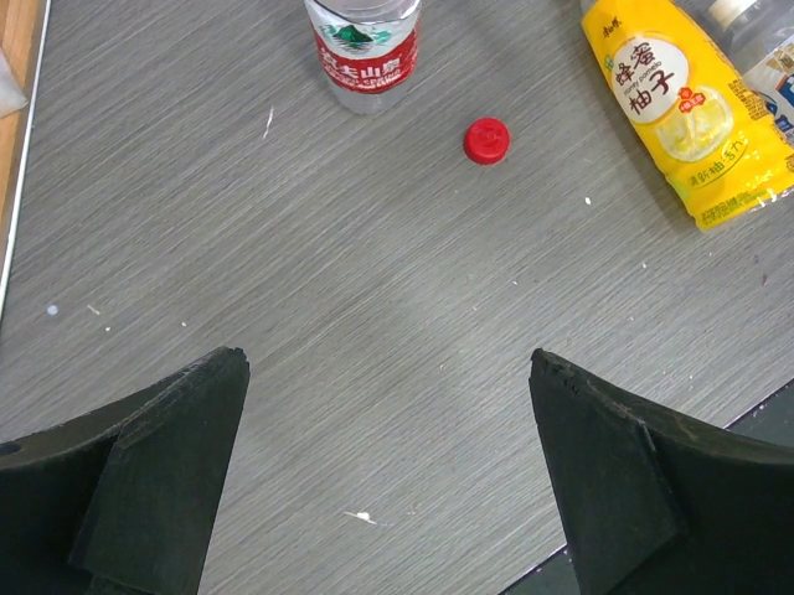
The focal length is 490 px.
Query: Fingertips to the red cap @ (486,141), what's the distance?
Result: 241 mm.
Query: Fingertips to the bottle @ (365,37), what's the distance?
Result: 184 mm.
